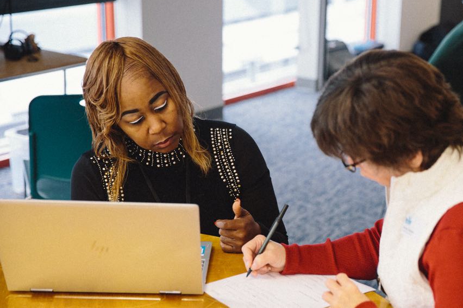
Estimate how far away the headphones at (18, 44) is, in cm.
323.4
